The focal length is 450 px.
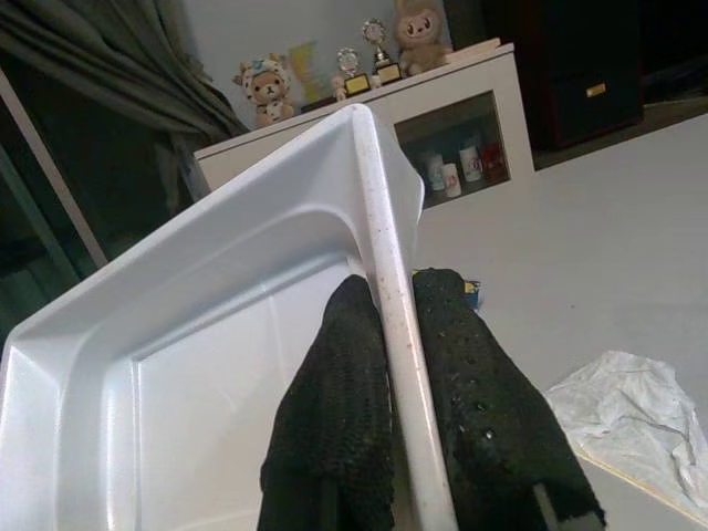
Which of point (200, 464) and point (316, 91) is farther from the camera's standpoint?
point (316, 91)

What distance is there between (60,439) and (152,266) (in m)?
0.089

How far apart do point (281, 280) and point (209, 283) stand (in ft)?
0.076

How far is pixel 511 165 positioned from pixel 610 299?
79.1cm

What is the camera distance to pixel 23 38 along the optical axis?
1.060 metres

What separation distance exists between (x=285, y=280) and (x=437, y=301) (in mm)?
74

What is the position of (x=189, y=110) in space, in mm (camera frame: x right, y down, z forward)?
(-451, -412, 1186)

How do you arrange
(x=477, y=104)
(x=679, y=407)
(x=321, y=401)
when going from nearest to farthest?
(x=321, y=401) < (x=679, y=407) < (x=477, y=104)

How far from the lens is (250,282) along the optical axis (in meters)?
0.143

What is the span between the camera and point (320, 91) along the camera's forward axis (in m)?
1.191

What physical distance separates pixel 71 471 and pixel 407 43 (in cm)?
124.4

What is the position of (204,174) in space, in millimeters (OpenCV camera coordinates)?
(-331, -194, 953)

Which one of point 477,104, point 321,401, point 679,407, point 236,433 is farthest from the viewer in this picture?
point 477,104

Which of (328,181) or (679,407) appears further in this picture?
(679,407)

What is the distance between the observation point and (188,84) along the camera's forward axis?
115.1 centimetres

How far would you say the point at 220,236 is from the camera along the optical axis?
124 mm

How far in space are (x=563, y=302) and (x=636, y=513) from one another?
0.185m

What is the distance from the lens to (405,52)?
1.206m

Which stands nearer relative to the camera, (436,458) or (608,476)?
(436,458)

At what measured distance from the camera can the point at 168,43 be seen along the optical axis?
43.36 inches

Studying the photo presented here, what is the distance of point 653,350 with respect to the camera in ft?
0.829

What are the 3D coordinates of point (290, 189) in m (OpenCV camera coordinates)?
(-0.017, -0.019, 0.113)

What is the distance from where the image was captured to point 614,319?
293 mm
